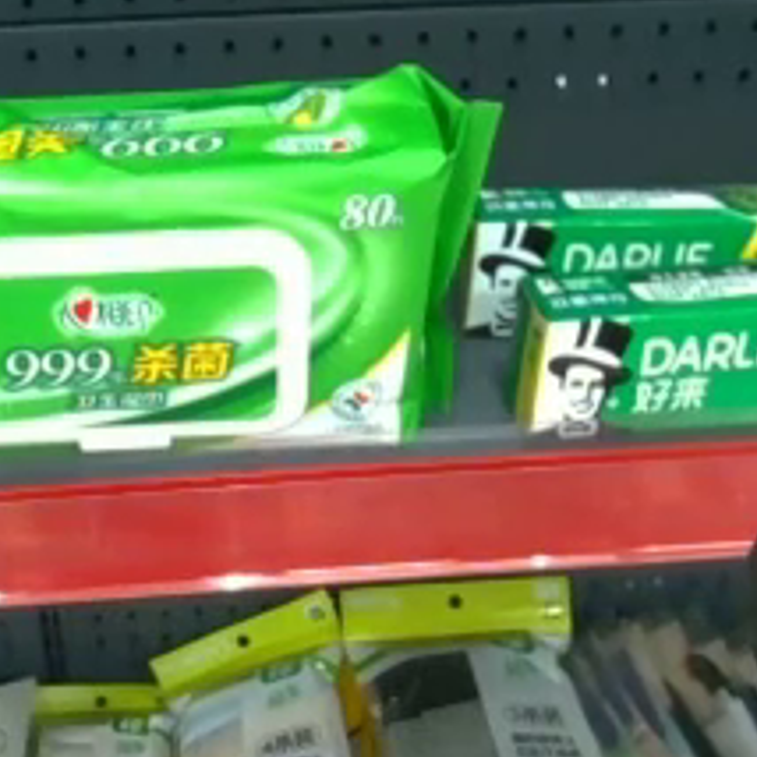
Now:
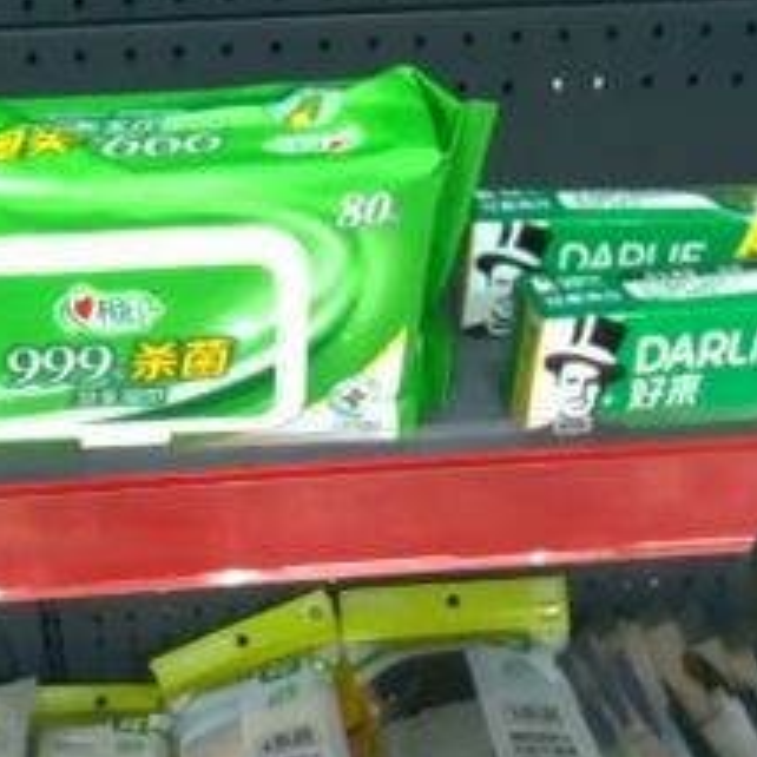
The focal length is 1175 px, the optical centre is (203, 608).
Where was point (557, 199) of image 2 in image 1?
[561, 200]
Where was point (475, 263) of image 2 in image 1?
[479, 264]
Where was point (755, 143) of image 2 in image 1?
out of view
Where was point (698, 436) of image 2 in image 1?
[703, 439]
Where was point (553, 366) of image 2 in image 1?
[558, 368]
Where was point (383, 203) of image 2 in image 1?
[386, 205]
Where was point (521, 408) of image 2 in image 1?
[526, 411]
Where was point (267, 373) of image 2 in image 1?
[268, 376]
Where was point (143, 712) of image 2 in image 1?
[143, 713]
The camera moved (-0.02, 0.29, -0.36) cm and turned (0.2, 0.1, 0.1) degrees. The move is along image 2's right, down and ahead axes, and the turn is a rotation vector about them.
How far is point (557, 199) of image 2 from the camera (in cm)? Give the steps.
In image 1: (561, 200)
Lens distortion: small
Corrected for the turn = (561, 200) rotated by (-0.2, -0.1, -0.1) degrees = (558, 204)
Shift in y = 204 - 199 = 5 px, too small to triangulate
Estimated depth ≈ 42.7 cm
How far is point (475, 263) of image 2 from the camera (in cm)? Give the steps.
In image 1: (479, 264)
Lens distortion: small
Corrected for the turn = (479, 264) rotated by (-0.2, -0.1, -0.1) degrees = (476, 268)
Shift in y = 268 - 263 = 5 px, too small to triangulate
Estimated depth ≈ 42.5 cm
